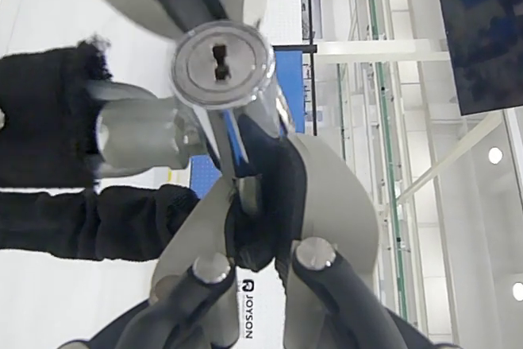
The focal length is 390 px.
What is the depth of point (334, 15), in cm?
439.2
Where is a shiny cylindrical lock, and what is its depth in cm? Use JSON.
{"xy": [223, 65], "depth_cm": 7.6}
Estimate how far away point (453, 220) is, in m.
4.402
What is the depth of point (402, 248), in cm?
486.7
